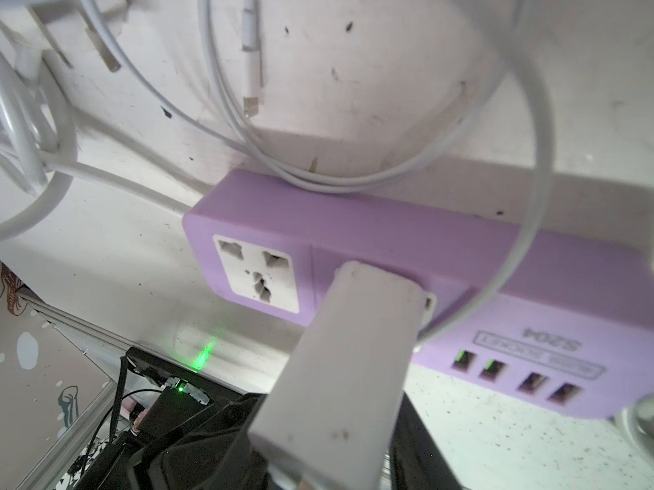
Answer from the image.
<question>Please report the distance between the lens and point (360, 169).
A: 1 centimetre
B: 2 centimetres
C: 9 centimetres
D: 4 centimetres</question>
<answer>C</answer>
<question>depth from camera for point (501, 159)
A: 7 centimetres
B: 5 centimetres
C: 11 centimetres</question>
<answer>A</answer>
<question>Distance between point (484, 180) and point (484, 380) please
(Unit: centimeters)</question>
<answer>6 centimetres</answer>
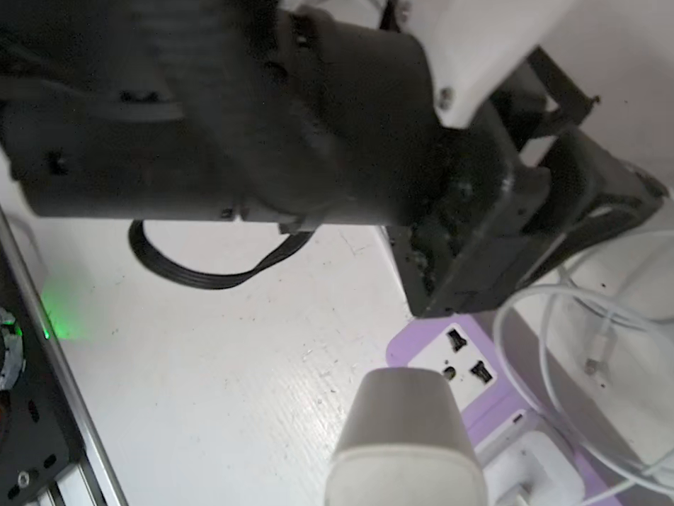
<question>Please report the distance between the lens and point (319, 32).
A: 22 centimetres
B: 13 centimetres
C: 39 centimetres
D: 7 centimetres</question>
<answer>B</answer>
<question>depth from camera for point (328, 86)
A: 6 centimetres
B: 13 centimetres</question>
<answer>B</answer>
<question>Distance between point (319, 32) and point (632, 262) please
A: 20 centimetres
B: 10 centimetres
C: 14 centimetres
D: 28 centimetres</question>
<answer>A</answer>
